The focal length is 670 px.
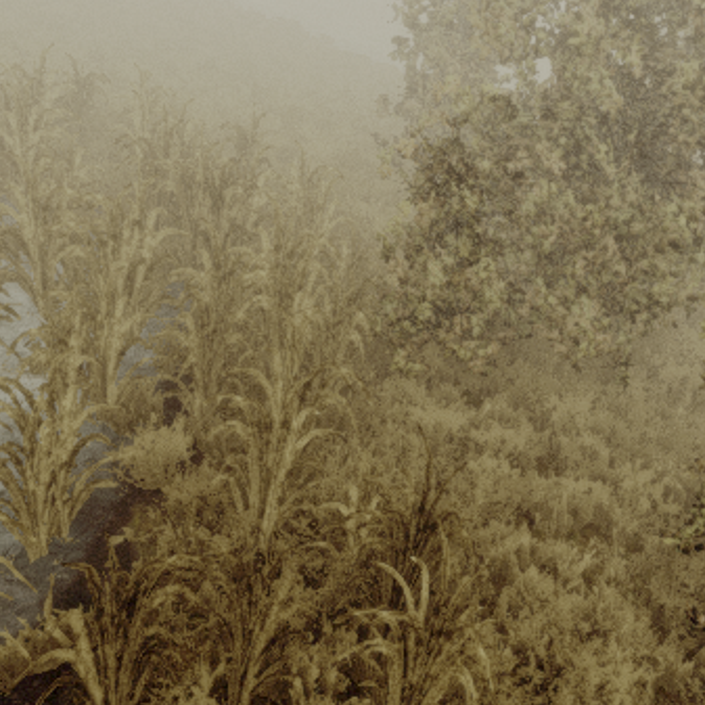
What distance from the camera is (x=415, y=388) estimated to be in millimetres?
6932

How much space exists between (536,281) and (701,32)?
2.94 m

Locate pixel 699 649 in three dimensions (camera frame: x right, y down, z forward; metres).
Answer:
(2.71, 2.23, 5.52)

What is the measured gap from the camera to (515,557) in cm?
553

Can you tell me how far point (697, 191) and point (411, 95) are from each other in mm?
6950

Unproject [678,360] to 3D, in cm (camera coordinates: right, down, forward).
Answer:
(414, 6, 835)

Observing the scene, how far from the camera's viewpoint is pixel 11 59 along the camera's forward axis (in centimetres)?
1410

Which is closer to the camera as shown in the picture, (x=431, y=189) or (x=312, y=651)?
(x=312, y=651)

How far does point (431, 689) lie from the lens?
3941 mm

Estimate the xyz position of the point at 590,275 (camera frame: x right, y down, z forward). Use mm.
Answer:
(2543, -856, 6925)

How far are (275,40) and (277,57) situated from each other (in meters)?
1.05

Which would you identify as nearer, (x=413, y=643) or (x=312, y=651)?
(x=413, y=643)

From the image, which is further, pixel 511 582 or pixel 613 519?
pixel 613 519

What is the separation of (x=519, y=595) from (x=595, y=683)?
2.69ft

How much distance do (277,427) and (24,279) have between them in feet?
12.9

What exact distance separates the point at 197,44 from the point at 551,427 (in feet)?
55.7

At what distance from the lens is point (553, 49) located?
7.21 metres

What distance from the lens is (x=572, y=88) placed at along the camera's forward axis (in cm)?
590

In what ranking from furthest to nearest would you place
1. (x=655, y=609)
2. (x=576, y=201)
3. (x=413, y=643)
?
(x=576, y=201), (x=655, y=609), (x=413, y=643)

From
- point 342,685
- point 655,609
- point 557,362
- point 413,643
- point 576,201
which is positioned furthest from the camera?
point 557,362

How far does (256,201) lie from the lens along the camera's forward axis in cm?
810

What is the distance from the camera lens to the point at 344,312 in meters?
6.57

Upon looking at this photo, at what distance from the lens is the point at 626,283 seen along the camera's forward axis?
6.45m
